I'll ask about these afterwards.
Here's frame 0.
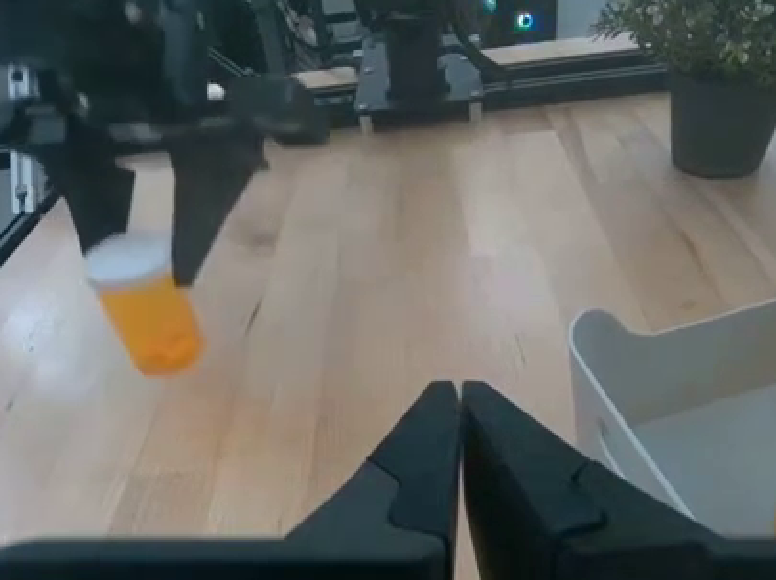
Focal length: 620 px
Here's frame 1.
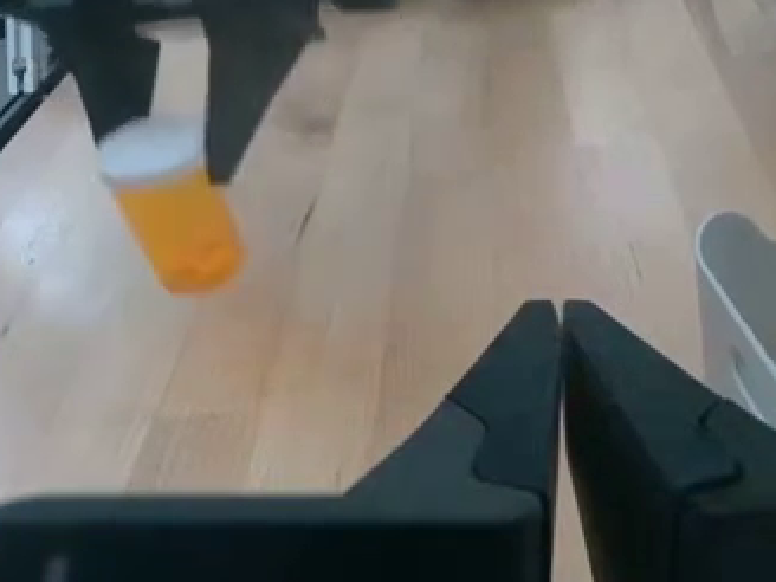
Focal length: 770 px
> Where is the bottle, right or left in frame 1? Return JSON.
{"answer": "left"}
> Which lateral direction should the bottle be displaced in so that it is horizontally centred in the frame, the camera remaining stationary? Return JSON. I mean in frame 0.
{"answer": "right"}
